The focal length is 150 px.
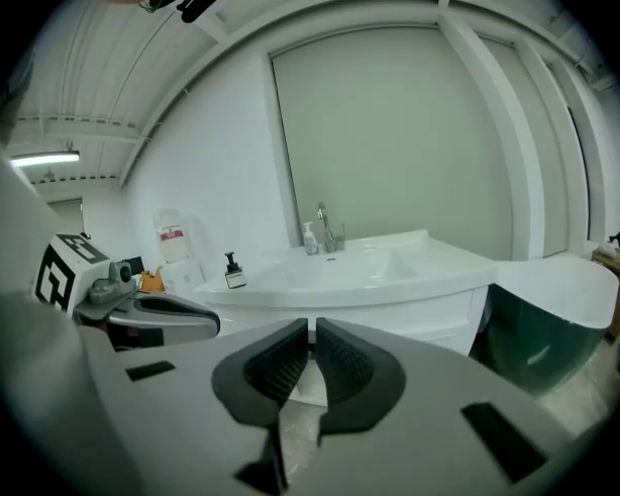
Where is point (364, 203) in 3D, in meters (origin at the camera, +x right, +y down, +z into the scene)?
(0.331, -0.272, 0.885)

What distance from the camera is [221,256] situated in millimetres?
1138

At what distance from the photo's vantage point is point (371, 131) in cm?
76.4

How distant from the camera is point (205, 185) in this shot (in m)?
1.05

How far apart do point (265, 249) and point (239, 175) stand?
1.753 feet

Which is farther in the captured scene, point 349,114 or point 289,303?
point 349,114

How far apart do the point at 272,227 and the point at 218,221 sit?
1.643ft

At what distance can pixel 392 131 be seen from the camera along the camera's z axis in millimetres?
724

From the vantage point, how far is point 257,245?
998 millimetres

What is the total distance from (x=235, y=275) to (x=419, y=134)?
124.0 cm

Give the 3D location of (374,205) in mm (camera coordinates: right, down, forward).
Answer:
(390, -257, 868)

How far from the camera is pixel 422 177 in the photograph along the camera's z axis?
0.73 m

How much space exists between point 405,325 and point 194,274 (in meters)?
1.55

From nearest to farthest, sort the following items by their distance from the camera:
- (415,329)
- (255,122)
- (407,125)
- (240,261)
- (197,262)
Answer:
1. (415,329)
2. (407,125)
3. (255,122)
4. (240,261)
5. (197,262)

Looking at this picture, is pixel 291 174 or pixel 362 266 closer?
pixel 362 266

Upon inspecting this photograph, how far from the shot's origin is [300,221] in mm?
1040

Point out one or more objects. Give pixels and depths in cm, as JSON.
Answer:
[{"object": "sink", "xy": [369, 263], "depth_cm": 68.3}]

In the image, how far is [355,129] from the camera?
2.585 feet
